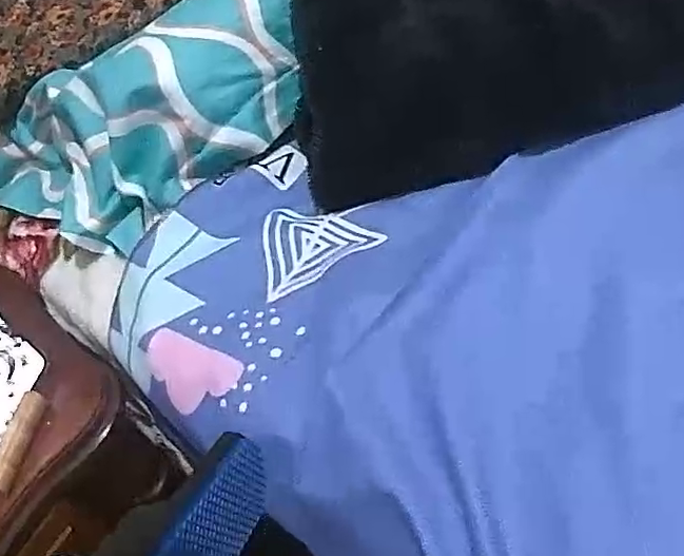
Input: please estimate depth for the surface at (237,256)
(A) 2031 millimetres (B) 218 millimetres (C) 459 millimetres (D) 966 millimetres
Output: C
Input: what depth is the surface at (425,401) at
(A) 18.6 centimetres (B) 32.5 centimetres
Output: B
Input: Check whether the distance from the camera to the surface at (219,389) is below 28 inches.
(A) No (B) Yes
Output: B
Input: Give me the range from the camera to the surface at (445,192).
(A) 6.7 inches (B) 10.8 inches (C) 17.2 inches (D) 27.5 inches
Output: C
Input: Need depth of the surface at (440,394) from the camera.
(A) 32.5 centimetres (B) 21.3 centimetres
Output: A
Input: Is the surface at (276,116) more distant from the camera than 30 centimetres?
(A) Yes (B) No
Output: A
